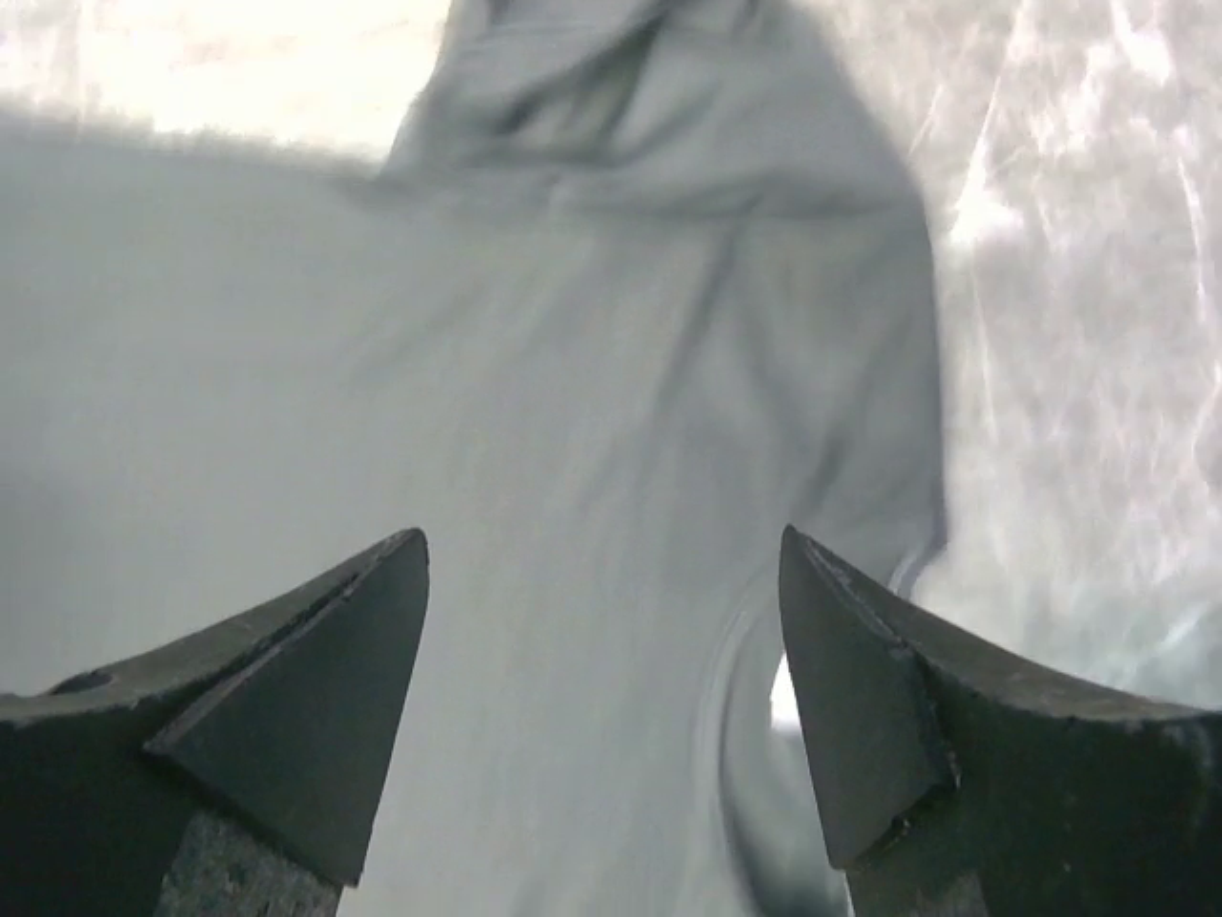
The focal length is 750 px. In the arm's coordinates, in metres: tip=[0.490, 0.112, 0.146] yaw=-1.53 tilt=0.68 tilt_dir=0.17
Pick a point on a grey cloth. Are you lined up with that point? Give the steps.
Grey cloth: pixel (613, 335)
Going straight down, the gripper lands at: (655, 431)
Offset right in the picture ≈ -0.015 m
Offset up in the picture ≈ 0.036 m
Picture right, in the arm's axes = (cos(yaw), sin(yaw)) = (cos(-1.53), sin(-1.53)) = (0.041, -0.999)
Picture up, in the arm's axes = (-sin(yaw), cos(yaw)) = (0.999, 0.041)
Move = offset right × picture right + offset up × picture up = -0.015 × (0.041, -0.999) + 0.036 × (0.999, 0.041) = (0.035, 0.016) m
Target = tip + move = (0.490, 0.112) + (0.035, 0.016) = (0.525, 0.128) m
Length of the move = √(0.035² + 0.016²) = 0.038 m
Lined up (within 0.02 m)? 0.038 ≥ 0.02, so no
